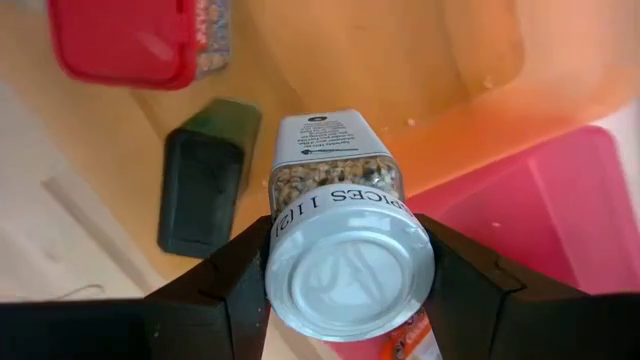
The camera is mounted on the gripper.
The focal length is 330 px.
Estimate depth: pixel (584, 244). Tell me briefly.
Answer:
It's roughly 23.5 cm from the lens.
Estimate depth: the red-lidded jar at pixel (129, 40). Tell me briefly.
Answer:
It's roughly 11.3 cm from the lens.
Estimate depth: pixel (592, 18). Tell me briefly.
Answer:
It's roughly 19.0 cm from the lens.
